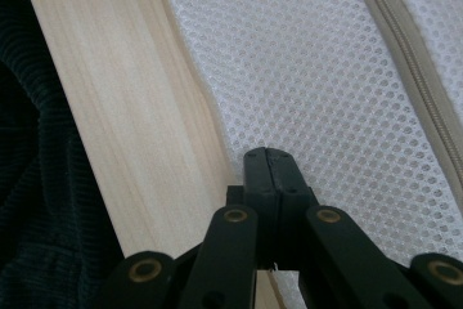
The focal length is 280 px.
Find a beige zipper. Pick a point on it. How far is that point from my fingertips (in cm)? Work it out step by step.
Where the fingertips would meet: pixel (263, 170), depth ≈ 11.2 cm
Beige zipper: pixel (419, 90), depth ≈ 10.9 cm
Forward = object depth − fingertip depth = 10.9 − 11.2 = -0.3 cm
Right of the fingertips ≈ 6.1 cm
Down from the fingertips ≈ -3.1 cm
Straight-line distance = √(forward² + right² + down²) = √((-0.3)² + 6.1² + (-3.1)²) = 6.8 cm
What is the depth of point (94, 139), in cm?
12.0
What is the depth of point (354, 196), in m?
0.096
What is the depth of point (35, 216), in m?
0.157
